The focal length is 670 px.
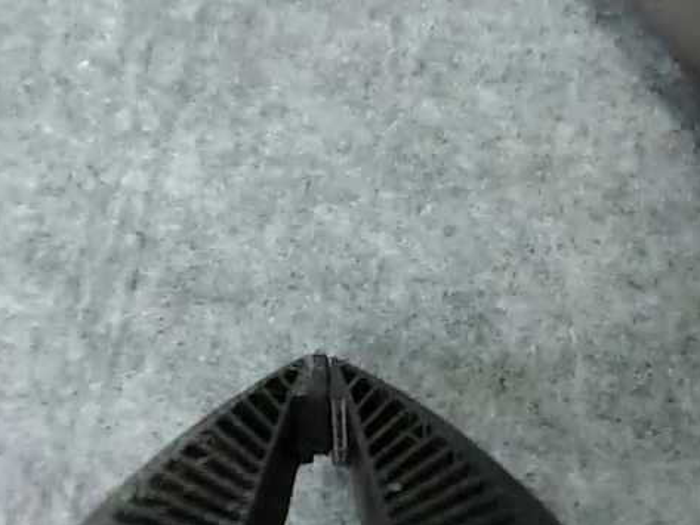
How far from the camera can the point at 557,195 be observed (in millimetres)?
135

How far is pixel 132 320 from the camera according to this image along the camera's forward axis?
0.144 meters

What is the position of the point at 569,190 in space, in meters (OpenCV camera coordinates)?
(0.044, -0.015, 0.135)

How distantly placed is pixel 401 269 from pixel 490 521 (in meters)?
0.062

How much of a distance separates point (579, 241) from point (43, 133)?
0.117 m

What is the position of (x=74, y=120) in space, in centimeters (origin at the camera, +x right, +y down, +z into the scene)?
(-6.1, -3.1, 15.0)

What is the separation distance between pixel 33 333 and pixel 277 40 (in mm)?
83

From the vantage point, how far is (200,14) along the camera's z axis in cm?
14.8

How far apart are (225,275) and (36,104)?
0.058 m

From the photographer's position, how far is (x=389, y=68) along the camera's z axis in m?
0.142

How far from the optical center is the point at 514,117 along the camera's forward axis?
0.138 meters

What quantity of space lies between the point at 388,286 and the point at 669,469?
6.4cm

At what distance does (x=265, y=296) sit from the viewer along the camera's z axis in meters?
0.141

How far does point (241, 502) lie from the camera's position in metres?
0.089

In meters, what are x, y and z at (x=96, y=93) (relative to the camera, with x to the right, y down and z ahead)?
(-0.056, -0.037, 0.149)

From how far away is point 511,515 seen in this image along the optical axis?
0.085 m

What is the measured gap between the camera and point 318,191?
0.464ft
